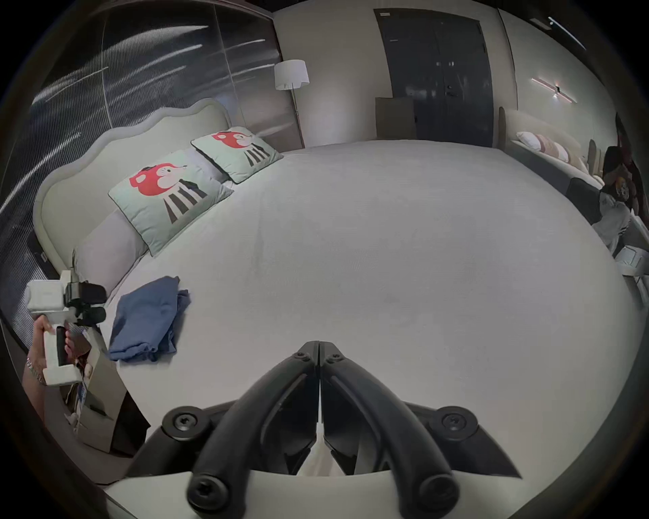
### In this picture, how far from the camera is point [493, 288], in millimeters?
191 mm

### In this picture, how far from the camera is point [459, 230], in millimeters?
287 mm

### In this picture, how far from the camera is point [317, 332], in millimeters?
211 mm

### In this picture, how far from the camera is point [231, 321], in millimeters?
244 mm

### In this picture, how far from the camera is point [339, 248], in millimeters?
313 mm

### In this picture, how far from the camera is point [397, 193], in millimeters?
423 mm

